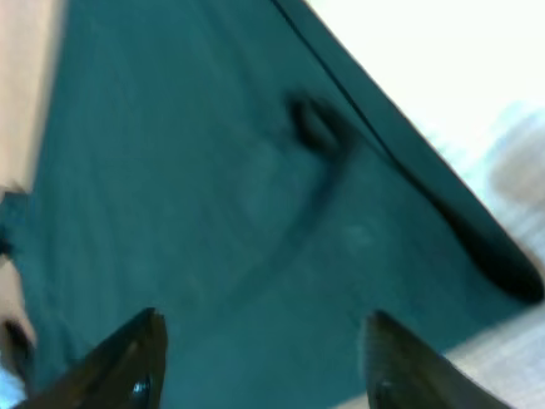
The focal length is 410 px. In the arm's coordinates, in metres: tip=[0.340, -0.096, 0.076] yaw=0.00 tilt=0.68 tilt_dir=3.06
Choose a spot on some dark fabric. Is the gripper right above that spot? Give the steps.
Dark fabric: at (194, 218)
Spot straight below the gripper: (402, 208)
Gap right in the image: about -0.126 m
Gap up in the image: about -0.046 m
Image right, in the arm's axes = (cos(yaw), sin(yaw)) = (cos(0.00), sin(0.00)) = (1.000, 0.000)
Image up, in the arm's axes = (-sin(yaw), cos(yaw)) = (0.000, 1.000)
Move = gap right * image right + gap up * image up = -0.126 * (1.000, 0.000) + (-0.046) * (0.000, 1.000) = (-0.126, -0.046) m
Goal = tip + move = (0.340, -0.096) + (-0.126, -0.046) = (0.214, -0.142) m
Distance to move = sqrt((-0.126)^2 + (-0.046)^2) = 0.134 m
Lined up (within 0.02 m)? 0.134 >= 0.02, so no
